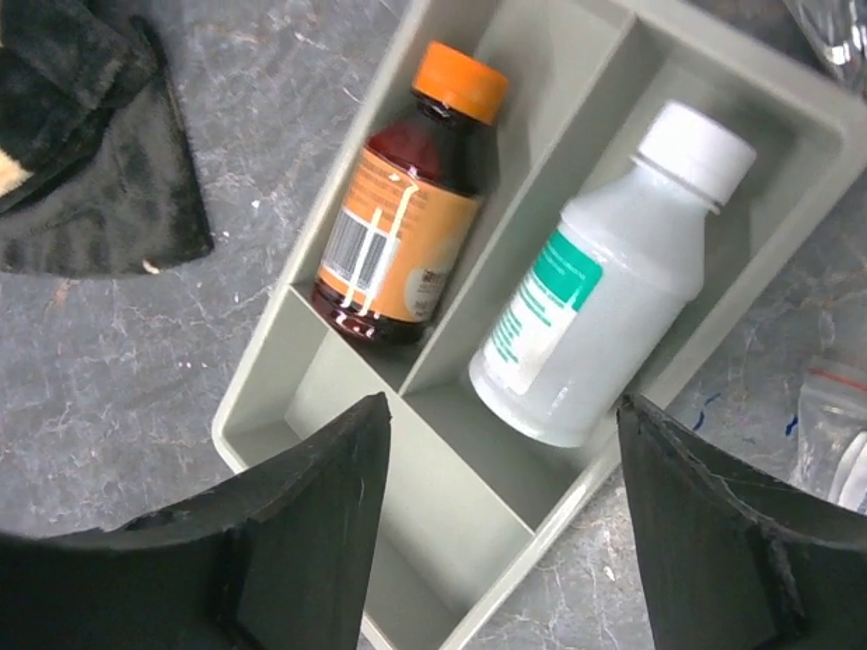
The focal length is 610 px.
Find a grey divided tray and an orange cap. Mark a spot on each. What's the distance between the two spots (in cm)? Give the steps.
Grey divided tray: at (481, 510), depth: about 24.0 cm
Orange cap: at (457, 80), depth: about 19.0 cm
Offset across the image: about 14.9 cm
Depth offset = 24.0 - 19.0 = 5.0 cm
Distance = sqrt(offset across the image^2 + depth offset^2) = sqrt(14.9^2 + 5.0^2) = 15.7 cm
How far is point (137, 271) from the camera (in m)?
0.336
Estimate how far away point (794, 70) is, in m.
0.145
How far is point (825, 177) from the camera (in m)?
0.143
